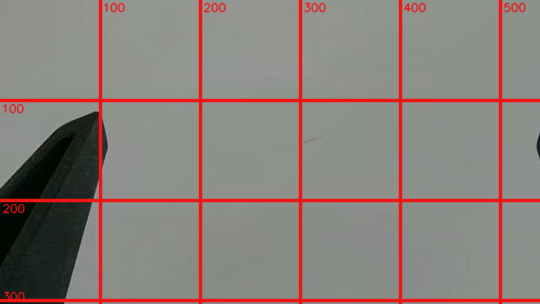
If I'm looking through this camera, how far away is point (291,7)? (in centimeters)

41.8 centimetres

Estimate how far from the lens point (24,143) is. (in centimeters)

31.0 centimetres

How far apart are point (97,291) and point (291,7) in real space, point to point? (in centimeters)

25.8 centimetres

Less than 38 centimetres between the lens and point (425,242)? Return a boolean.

True

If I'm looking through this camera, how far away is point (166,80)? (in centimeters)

35.2 centimetres

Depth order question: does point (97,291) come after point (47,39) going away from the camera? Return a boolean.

False

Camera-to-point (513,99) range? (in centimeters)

33.7 centimetres

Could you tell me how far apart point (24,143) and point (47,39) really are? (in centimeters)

10.8 centimetres

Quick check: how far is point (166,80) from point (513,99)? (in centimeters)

21.0 centimetres

